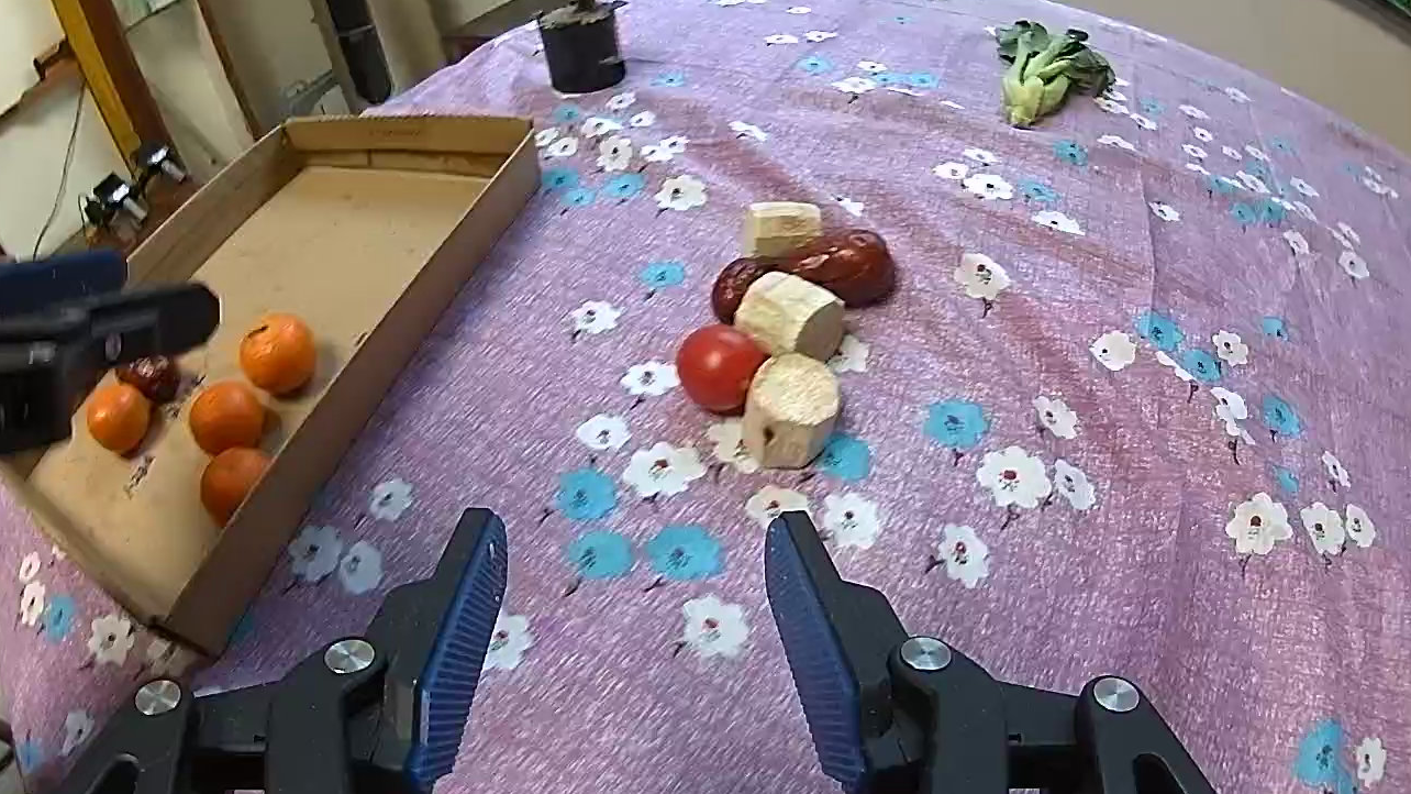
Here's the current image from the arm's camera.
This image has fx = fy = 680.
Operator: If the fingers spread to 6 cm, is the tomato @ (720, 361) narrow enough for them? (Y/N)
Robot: Y
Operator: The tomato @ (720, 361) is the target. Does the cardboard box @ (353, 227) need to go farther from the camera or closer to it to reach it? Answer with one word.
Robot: closer
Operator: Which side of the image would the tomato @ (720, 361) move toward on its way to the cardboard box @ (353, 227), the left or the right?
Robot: left
